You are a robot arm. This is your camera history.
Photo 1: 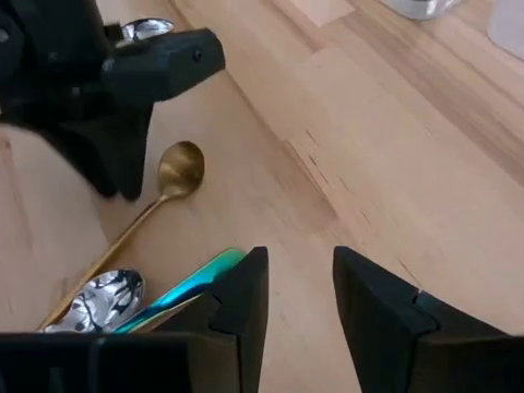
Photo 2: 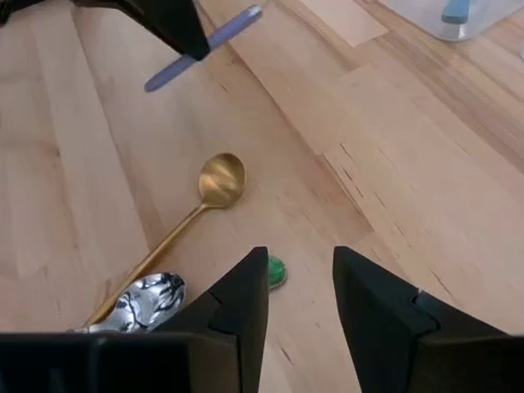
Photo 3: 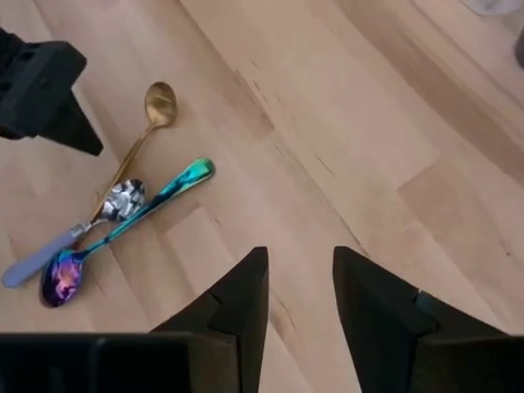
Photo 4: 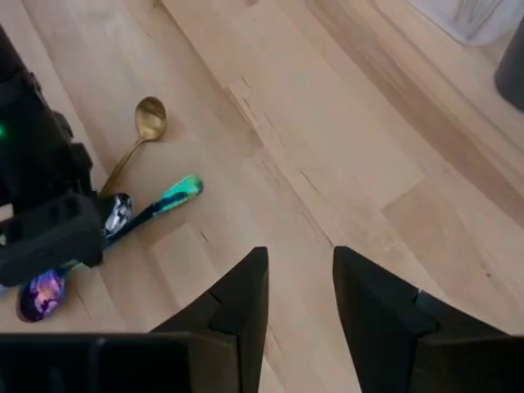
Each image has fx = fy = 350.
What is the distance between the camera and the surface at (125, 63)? roughly 0.374 meters
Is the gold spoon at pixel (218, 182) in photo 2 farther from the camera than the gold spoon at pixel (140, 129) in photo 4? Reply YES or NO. NO
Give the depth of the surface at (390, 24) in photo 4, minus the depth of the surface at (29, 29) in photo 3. -0.092 meters
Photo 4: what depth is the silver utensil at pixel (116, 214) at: roughly 0.312 meters
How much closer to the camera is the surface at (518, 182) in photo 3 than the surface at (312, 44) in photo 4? 0.081 meters
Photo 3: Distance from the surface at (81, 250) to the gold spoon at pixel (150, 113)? roughly 0.141 meters
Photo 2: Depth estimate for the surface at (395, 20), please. roughly 0.339 meters
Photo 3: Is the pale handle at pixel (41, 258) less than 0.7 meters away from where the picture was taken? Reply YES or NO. YES
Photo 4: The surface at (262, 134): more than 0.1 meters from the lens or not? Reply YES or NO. YES
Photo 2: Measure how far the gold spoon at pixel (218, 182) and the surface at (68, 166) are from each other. roughly 0.141 meters
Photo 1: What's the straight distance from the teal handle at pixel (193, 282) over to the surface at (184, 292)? roughly 0.008 meters
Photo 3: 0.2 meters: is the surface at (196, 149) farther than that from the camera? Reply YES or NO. YES
